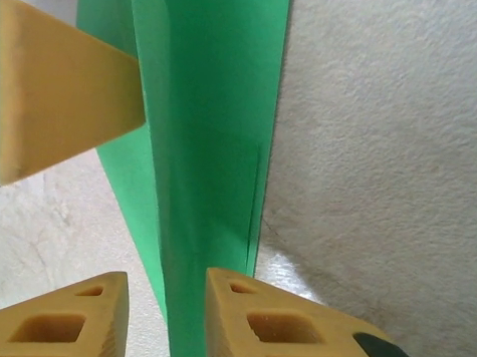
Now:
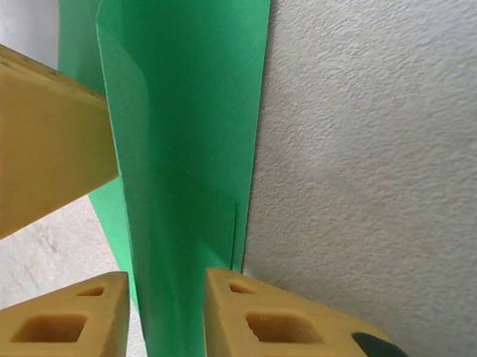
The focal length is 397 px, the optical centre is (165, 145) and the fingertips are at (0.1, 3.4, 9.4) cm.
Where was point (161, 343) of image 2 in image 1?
[181, 312]
